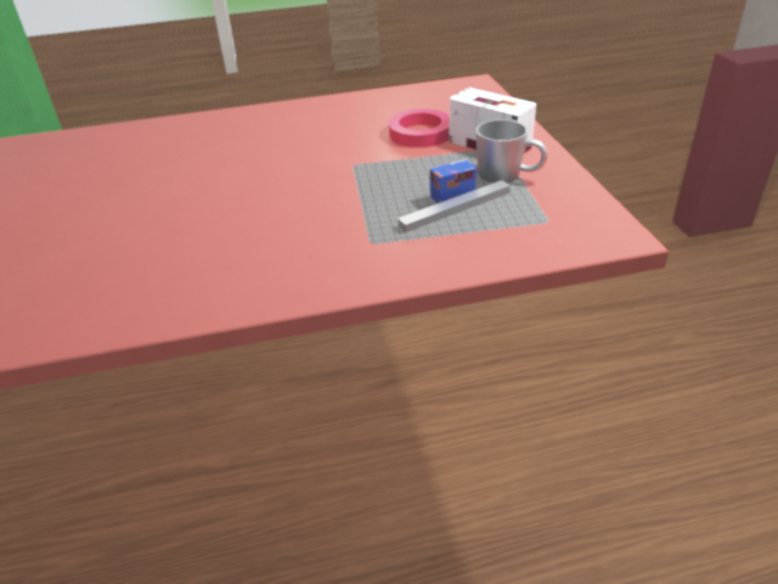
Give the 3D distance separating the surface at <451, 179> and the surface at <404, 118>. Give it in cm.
27.9 cm.
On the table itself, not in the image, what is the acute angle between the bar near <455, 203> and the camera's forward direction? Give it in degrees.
61 deg.
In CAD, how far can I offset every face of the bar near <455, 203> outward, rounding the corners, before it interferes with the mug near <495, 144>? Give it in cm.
1.2 cm.
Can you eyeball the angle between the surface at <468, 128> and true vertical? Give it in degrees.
0 deg.
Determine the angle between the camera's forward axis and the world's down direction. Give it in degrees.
52 deg.
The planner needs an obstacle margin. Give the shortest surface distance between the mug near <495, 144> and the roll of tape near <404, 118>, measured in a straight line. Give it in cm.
10.9 cm.
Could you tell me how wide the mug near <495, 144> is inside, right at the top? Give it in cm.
7.2 cm.
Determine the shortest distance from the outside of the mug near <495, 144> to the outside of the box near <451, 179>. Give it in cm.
3.1 cm.
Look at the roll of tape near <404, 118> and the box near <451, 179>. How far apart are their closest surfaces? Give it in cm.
15.4 cm.
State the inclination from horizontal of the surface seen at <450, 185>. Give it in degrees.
90 deg.
